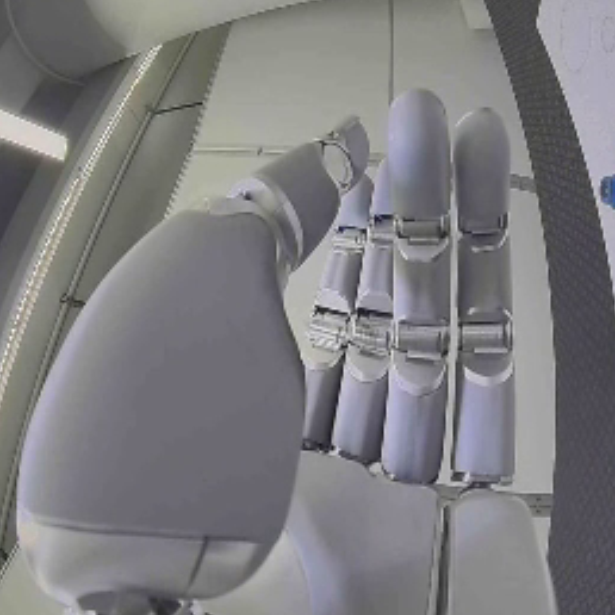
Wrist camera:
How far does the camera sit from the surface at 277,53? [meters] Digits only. 1.40
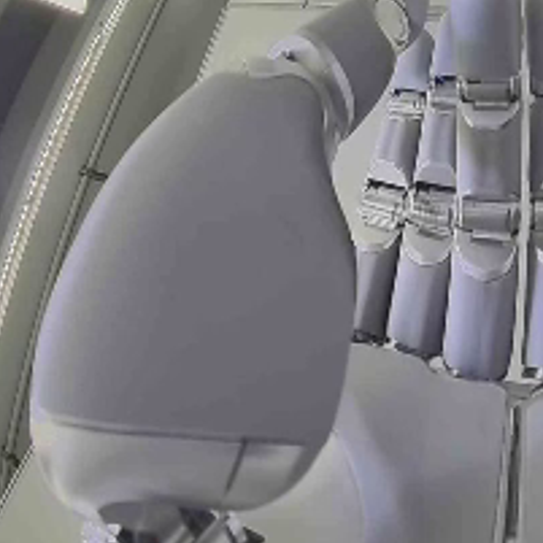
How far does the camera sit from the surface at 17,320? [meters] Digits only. 1.35
